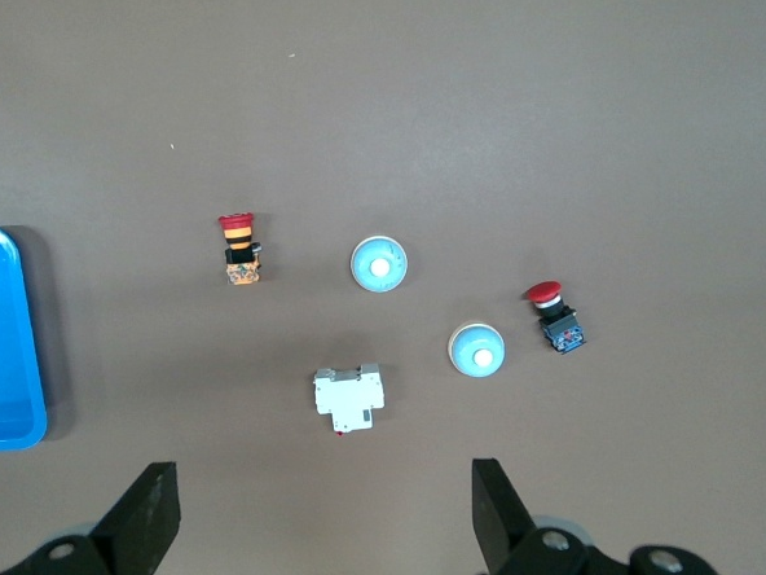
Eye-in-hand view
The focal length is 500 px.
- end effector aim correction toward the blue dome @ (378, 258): 3.7 centimetres to the right, 4.6 centimetres up
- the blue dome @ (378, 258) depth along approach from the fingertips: 38.9 centimetres
